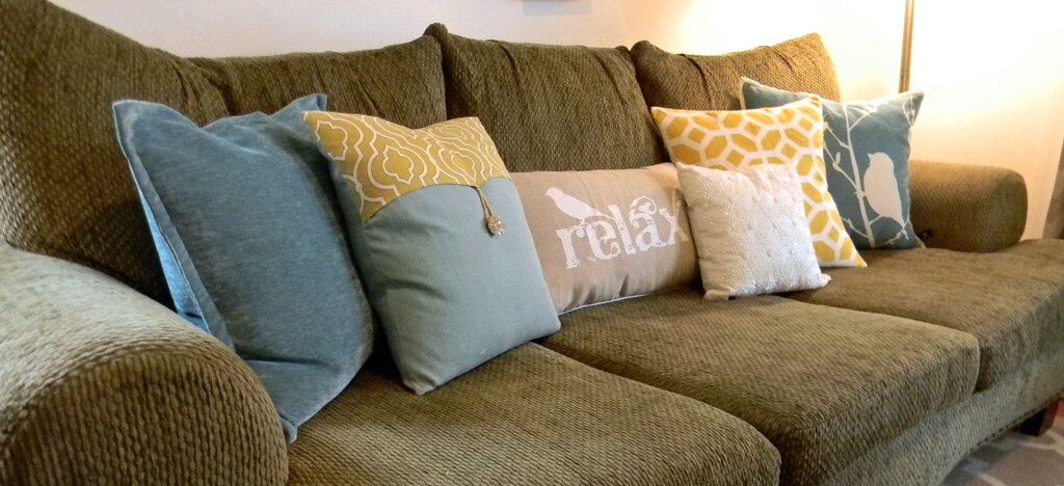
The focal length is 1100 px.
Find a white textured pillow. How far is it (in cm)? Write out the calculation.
Position in the image: (749, 231)
Edge pixels: (685, 164), (797, 290)
Span in pixels = sqrt((797 - 685)^2 + (290 - 164)^2) = 169 px
Actual span: about 34.0 cm
Depth = focal length * actual span / span in pixels = 1100 * 34.0 / 169 = 221.3 cm
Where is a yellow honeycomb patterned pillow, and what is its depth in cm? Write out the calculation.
Position in the image: (766, 147)
Edge pixels: (656, 107), (865, 263)
Span in pixels = sqrt((865 - 656)^2 + (263 - 107)^2) = 261 px
Actual span: about 57.1 cm
Depth = focal length * actual span / span in pixels = 1100 * 57.1 / 261 = 240.7 cm
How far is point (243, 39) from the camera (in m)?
2.274
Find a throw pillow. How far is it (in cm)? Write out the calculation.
Position in the image: (255, 245)
Edge pixels: (159, 104), (335, 395)
Span in pixels = sqrt((335 - 159)^2 + (395 - 104)^2) = 340 px
Actual span: about 50.4 cm
Depth = focal length * actual span / span in pixels = 1100 * 50.4 / 340 = 163.1 cm
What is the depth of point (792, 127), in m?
2.453
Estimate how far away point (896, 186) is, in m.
2.547
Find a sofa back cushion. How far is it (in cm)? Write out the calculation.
Position in the image: (342, 81)
Edge pixels: (190, 59), (442, 83)
Span in pixels = sqrt((442 - 190)^2 + (83 - 59)^2) = 253 px
Actual span: about 48.1 cm
Depth = focal length * actual span / span in pixels = 1100 * 48.1 / 253 = 209.1 cm
